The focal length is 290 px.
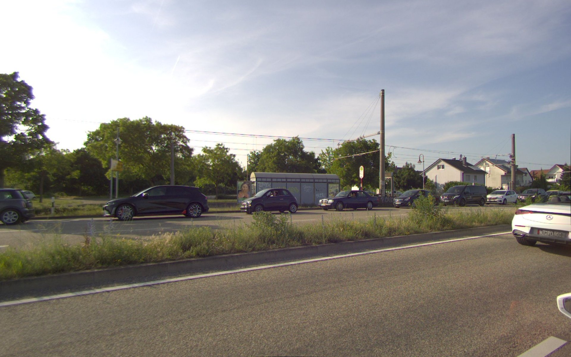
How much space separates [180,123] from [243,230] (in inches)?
1358

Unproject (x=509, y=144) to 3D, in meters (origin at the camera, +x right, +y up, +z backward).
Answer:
(34.76, 5.48, -45.81)

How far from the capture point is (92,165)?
5422cm

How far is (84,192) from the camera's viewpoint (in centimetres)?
5797

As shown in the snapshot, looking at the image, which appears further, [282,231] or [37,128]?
[37,128]

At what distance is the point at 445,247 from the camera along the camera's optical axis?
22.7 feet

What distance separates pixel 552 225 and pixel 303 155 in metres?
36.2

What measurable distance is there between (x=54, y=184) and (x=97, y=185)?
8557mm

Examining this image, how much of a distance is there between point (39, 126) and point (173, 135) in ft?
66.0

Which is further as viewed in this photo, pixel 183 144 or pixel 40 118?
pixel 183 144

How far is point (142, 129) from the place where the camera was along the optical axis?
107 feet

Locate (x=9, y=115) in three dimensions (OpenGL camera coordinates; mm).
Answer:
(-13713, 3074, -14413)

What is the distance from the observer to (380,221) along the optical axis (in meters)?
7.85

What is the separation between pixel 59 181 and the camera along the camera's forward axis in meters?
58.6

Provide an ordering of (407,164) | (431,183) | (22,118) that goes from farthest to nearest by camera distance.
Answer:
(431,183) > (407,164) > (22,118)

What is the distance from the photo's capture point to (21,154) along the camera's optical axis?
14.4m

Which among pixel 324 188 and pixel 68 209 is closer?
pixel 68 209

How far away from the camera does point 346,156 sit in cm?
4288

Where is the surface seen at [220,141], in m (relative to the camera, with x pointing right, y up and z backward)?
(-9.80, 5.49, -42.82)

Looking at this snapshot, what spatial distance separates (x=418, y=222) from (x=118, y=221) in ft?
35.9

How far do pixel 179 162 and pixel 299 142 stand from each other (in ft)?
54.2

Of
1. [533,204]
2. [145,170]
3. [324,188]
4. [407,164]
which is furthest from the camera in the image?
[407,164]

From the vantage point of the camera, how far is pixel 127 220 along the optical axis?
11.8 meters
